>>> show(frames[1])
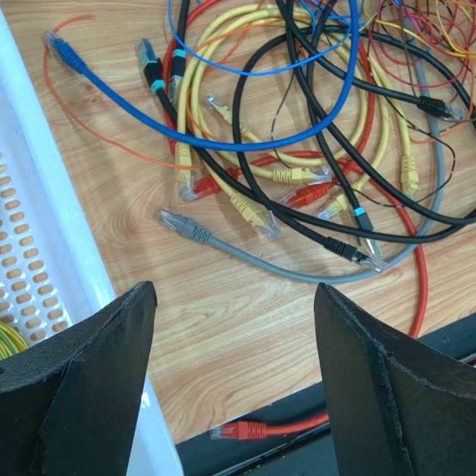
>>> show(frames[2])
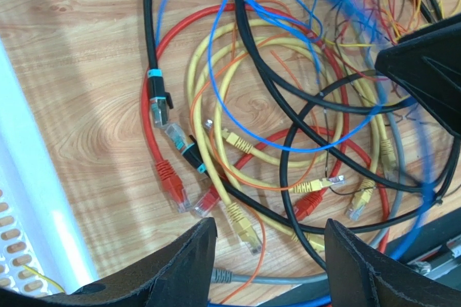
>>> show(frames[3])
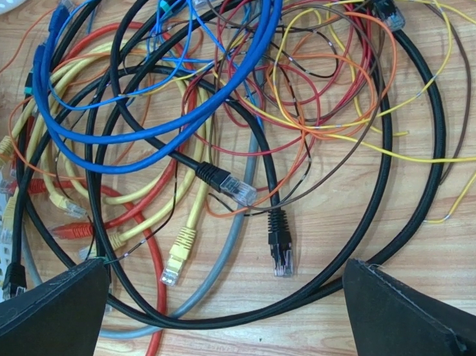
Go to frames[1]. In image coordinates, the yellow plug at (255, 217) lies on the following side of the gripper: right.
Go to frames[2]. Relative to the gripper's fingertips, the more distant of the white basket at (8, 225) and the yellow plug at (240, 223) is the white basket.
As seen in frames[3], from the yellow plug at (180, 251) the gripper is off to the right.
